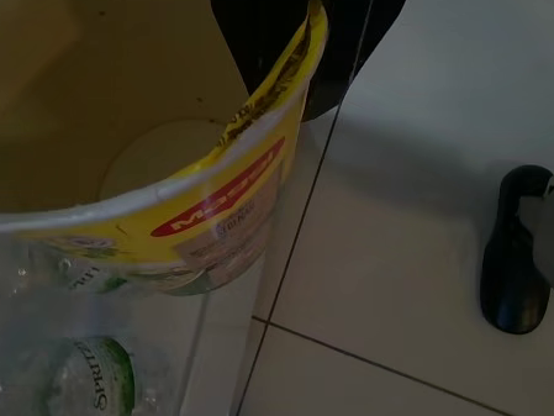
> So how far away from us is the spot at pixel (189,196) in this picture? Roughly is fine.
6 centimeters
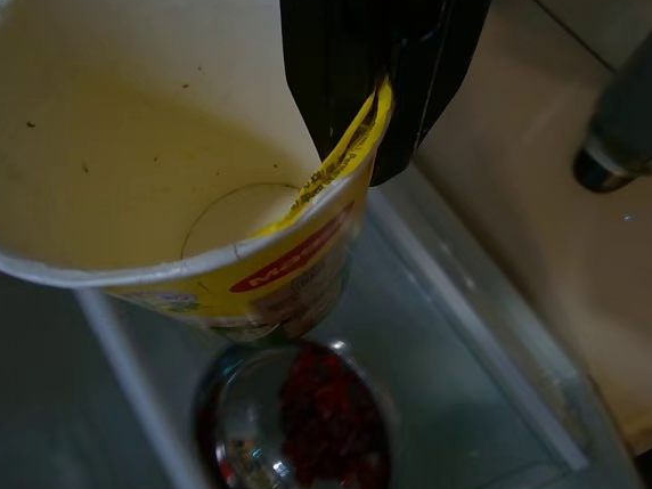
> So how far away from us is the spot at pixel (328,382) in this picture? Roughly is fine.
42 centimeters
